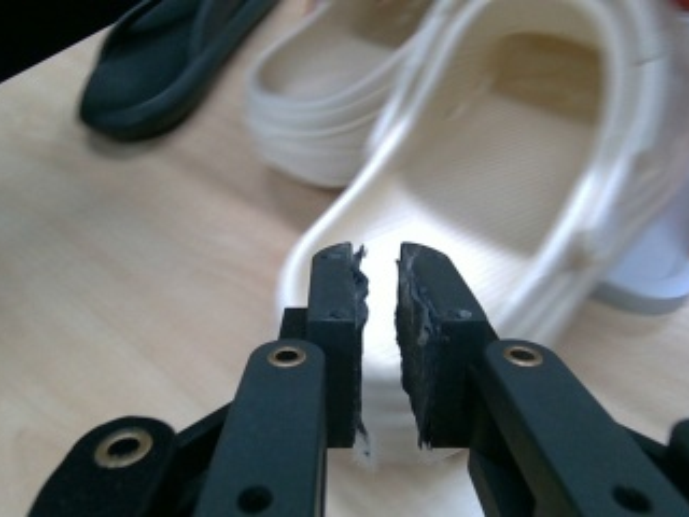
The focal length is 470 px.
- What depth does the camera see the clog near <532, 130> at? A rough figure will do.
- 21 cm
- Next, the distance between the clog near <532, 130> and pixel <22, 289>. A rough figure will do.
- 27 cm
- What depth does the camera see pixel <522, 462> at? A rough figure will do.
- 6 cm
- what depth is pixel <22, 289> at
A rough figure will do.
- 25 cm
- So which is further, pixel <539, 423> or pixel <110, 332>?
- Pixel <110, 332>
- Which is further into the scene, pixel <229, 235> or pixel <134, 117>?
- Pixel <134, 117>
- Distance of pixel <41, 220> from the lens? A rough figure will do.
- 28 cm
